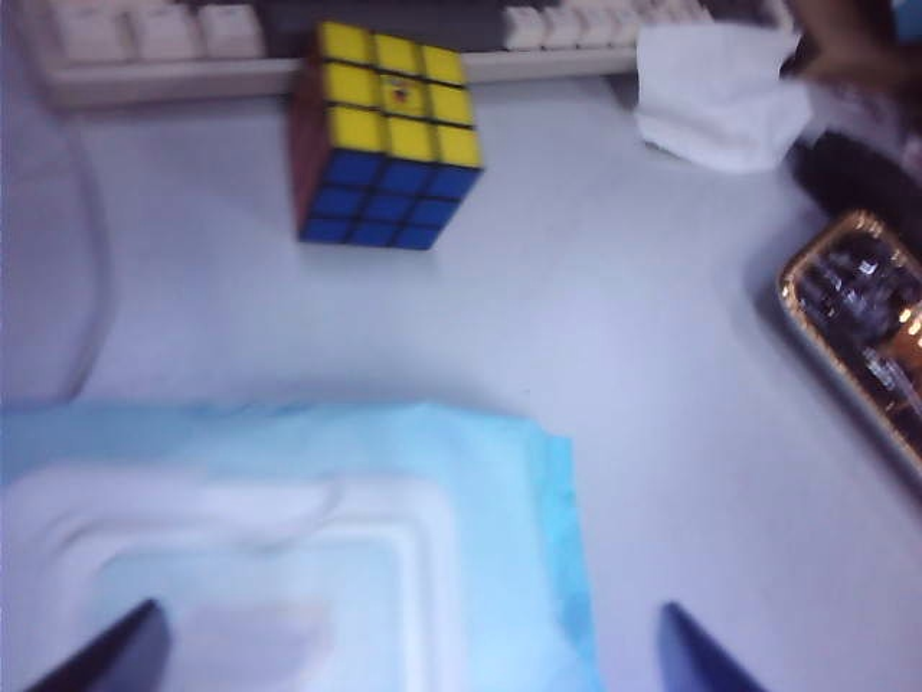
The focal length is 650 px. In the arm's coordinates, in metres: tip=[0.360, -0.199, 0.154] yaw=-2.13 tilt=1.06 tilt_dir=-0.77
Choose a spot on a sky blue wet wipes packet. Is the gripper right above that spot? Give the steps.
Sky blue wet wipes packet: at (288, 577)
Spot straight below the gripper: (316, 655)
Error right in the image ≈ -0.010 m
Error up in the image ≈ 0.016 m
Image right, in the arm's axes = (cos(yaw), sin(yaw)) = (cos(-2.13), sin(-2.13)) = (-0.531, -0.848)
Image up, in the arm's axes = (-sin(yaw), cos(yaw)) = (0.848, -0.531)
Move = error right × image right + error up × image up = -0.010 × (-0.531, -0.848) + 0.016 × (0.848, -0.531) = (0.019, 0.000) m
Goal = tip + move = (0.360, -0.199) + (0.019, 0.000) = (0.379, -0.199) m
Distance to move = √(0.019² + 0.000²) = 0.019 m
Lined up (within 0.02 m)? 0.019 < 0.02, so yes
